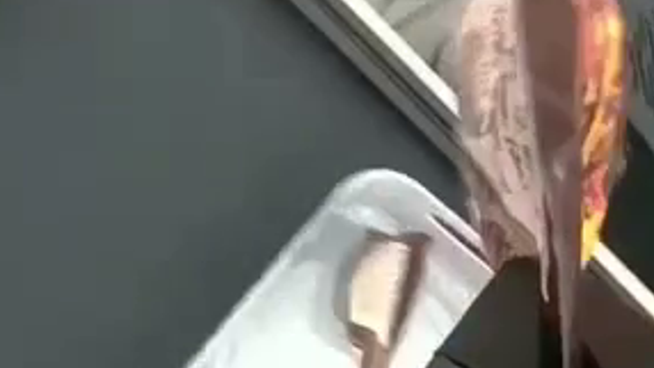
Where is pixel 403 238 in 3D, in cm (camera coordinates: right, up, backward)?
(3.5, -2.4, -33.4)

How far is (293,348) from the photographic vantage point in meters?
0.383

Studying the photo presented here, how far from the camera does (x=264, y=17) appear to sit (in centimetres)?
38.8

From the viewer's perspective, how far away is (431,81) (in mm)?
383

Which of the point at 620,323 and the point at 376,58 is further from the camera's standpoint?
the point at 376,58

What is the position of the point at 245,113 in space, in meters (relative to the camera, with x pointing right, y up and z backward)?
(-0.039, 0.036, -0.386)

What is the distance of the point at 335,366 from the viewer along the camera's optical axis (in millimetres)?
385

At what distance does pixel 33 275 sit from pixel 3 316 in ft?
0.072

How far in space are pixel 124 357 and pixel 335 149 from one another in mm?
141

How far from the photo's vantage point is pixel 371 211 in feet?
1.083

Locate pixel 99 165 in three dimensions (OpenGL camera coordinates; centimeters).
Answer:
(-10.6, 0.9, -37.8)

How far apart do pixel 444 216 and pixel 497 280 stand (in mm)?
227

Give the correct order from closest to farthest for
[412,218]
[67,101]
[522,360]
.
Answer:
[522,360], [412,218], [67,101]

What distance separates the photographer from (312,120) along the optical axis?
39.0 centimetres

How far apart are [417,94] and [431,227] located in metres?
0.086

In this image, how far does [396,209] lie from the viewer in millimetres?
324

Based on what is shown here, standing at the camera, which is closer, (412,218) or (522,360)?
(522,360)

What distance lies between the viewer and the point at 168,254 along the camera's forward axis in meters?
0.380

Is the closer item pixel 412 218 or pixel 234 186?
pixel 412 218

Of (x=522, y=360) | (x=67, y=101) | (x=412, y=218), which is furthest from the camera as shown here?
(x=67, y=101)

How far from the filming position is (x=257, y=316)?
1.253 feet

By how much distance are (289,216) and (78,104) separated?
11.2 centimetres

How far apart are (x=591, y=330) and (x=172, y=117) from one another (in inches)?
12.84
